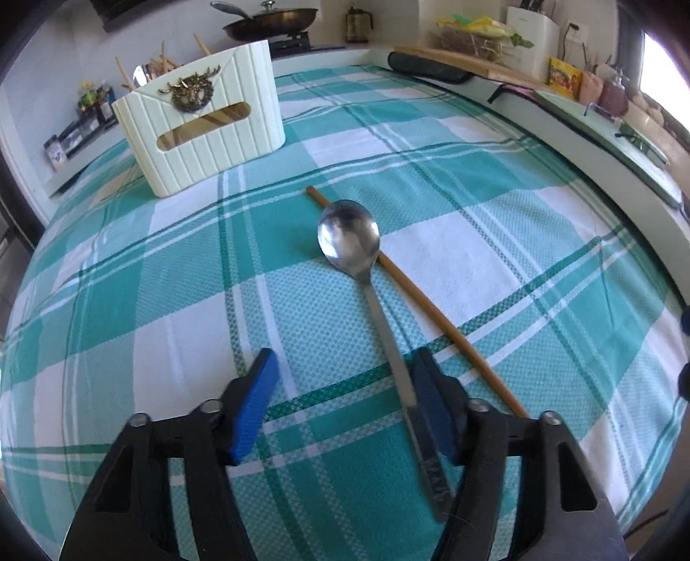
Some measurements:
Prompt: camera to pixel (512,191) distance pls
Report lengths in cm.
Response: 19.5

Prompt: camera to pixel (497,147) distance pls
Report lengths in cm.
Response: 24.5

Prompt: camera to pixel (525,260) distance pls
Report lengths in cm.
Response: 15.3

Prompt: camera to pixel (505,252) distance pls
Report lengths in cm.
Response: 15.8

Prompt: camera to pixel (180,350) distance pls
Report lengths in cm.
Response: 13.1

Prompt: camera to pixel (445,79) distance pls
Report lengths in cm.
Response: 34.0

